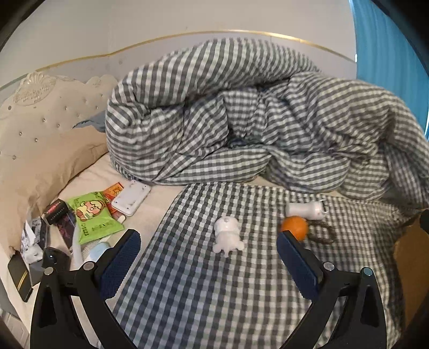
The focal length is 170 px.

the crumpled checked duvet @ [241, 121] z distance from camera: 38.7 cm.
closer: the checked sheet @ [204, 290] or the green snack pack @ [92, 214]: The checked sheet.
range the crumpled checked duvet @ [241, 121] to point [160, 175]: 24.0 cm.
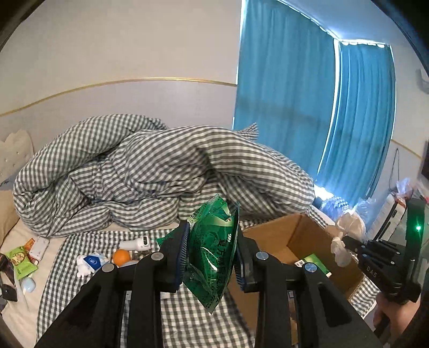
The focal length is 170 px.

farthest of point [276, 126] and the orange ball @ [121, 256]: Point [276, 126].
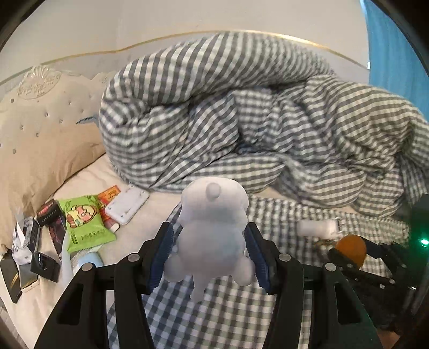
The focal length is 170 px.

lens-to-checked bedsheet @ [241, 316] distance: 17.6 cm.
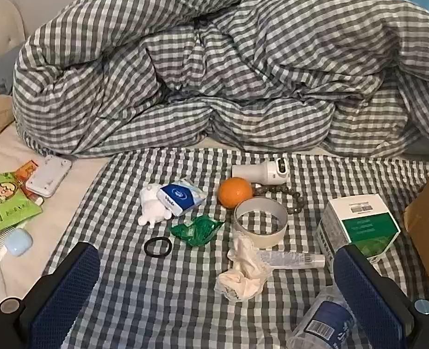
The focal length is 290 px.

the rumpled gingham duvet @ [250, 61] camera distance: 50.3 cm.
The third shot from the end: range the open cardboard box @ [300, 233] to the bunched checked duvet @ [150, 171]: 49.8 cm.
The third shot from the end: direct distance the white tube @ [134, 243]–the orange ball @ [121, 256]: 6.2 cm.
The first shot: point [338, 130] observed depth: 28.7 cm.
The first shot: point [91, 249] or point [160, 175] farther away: Point [160, 175].
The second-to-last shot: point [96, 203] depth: 31.0 cm.
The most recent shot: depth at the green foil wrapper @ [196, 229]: 41.0 cm.
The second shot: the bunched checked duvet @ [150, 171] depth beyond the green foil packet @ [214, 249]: 37.4 cm.
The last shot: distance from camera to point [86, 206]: 45.2 cm.
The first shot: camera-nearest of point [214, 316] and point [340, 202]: Point [214, 316].
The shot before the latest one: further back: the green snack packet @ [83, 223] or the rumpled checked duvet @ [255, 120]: The rumpled checked duvet.
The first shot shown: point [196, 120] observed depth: 35.6 cm.
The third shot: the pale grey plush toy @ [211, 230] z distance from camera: 9.4 cm.
